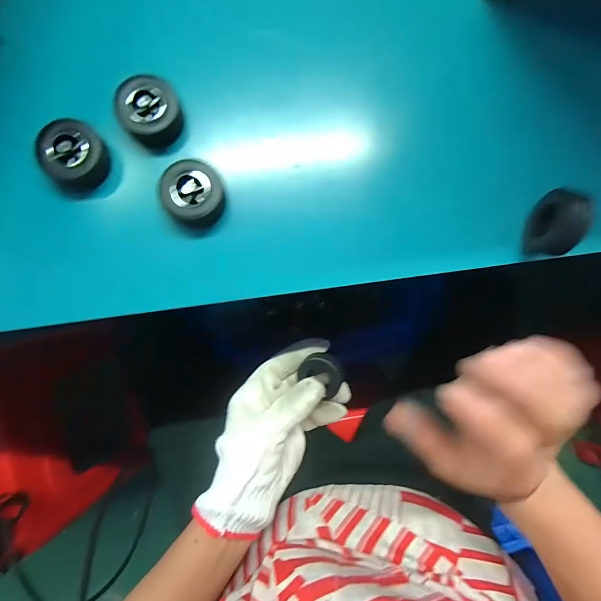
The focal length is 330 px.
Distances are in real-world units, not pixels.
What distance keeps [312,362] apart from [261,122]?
0.367m

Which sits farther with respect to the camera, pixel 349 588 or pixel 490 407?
pixel 349 588

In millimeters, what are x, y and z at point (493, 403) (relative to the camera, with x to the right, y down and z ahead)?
(91, 49, 157)

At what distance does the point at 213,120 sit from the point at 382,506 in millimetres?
471

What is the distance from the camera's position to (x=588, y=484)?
100.5cm

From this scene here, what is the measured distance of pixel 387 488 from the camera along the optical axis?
0.996 ft

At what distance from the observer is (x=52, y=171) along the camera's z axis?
201 mm

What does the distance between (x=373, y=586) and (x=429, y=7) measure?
57.6 cm

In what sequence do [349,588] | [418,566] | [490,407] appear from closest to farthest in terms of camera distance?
[490,407], [349,588], [418,566]

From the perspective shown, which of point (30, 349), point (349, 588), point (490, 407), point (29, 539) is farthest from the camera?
point (30, 349)

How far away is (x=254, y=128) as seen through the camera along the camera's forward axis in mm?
473

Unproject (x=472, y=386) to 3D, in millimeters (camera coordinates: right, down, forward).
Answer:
(83, 41, 161)

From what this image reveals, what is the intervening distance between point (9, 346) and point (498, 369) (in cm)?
67.3

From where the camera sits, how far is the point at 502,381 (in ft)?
0.518

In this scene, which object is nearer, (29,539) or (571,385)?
(571,385)

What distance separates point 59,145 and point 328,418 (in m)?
0.277

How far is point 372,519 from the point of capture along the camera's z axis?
280 millimetres

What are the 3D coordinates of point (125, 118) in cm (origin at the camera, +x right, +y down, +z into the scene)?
(-10.7, -11.1, 20.5)

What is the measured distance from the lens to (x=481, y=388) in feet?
0.523

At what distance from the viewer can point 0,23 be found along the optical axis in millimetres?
225

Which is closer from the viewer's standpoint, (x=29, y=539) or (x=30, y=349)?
(x=29, y=539)

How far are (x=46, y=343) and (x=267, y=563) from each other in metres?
0.574

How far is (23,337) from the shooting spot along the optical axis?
55.2cm
